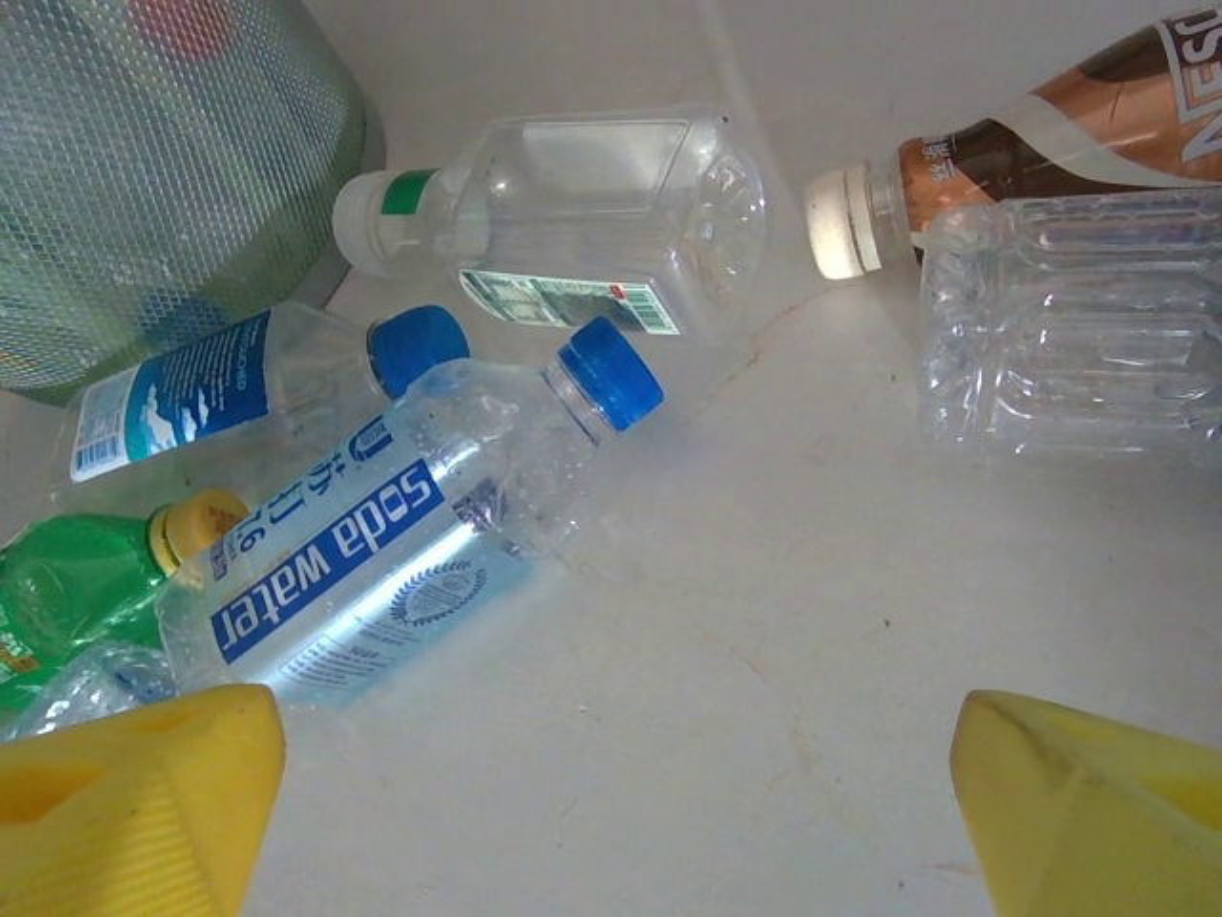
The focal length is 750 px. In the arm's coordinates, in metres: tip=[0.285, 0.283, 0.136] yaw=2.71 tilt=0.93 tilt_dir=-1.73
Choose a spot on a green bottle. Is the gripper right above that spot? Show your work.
Green bottle: at (83, 577)
Spot straight below the gripper: (768, 759)
Error right in the image: about -0.209 m
Error up in the image: about 0.053 m
Image right, in the arm's axes = (cos(yaw), sin(yaw)) = (cos(2.71), sin(2.71)) = (-0.908, 0.418)
Image up, in the arm's axes = (-sin(yaw), cos(yaw)) = (-0.418, -0.908)
Move = error right * image right + error up * image up = -0.209 * (-0.908, 0.418) + 0.053 * (-0.418, -0.908) = (0.168, -0.135) m
Goal = tip + move = (0.285, 0.283) + (0.168, -0.135) = (0.453, 0.148) m
Distance to move = sqrt(0.168^2 + (-0.135)^2) = 0.216 m
Lined up (within 0.02 m)? 0.216 >= 0.02, so no
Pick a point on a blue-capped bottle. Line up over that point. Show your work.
Blue-capped bottle: at (430, 507)
Spot straight below the gripper: (768, 759)
Error right in the image: about -0.075 m
Error up in the image: about 0.061 m
Image right, in the arm's axes = (cos(yaw), sin(yaw)) = (cos(2.71), sin(2.71)) = (-0.908, 0.418)
Image up, in the arm's axes = (-sin(yaw), cos(yaw)) = (-0.418, -0.908)
Move = error right * image right + error up * image up = -0.075 * (-0.908, 0.418) + 0.061 * (-0.418, -0.908) = (0.043, -0.087) m
Goal = tip + move = (0.285, 0.283) + (0.043, -0.087) = (0.328, 0.196) m
Distance to move = sqrt(0.043^2 + (-0.087)^2) = 0.097 m
Lined up before the move (within 0.02 m)? 0.097 >= 0.02, so no
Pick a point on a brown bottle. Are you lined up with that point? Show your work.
Brown bottle: at (1127, 123)
Spot straight below the gripper: (768, 759)
Error right in the image: about 0.105 m
Error up in the image: about 0.138 m
Image right, in the arm's axes = (cos(yaw), sin(yaw)) = (cos(2.71), sin(2.71)) = (-0.908, 0.418)
Image up, in the arm's axes = (-sin(yaw), cos(yaw)) = (-0.418, -0.908)
Move = error right * image right + error up * image up = 0.105 * (-0.908, 0.418) + 0.138 * (-0.418, -0.908) = (-0.153, -0.081) m
Goal = tip + move = (0.285, 0.283) + (-0.153, -0.081) = (0.132, 0.202) m
Distance to move = sqrt((-0.153)^2 + (-0.081)^2) = 0.173 m
Lined up (within 0.02 m)? 0.173 >= 0.02, so no
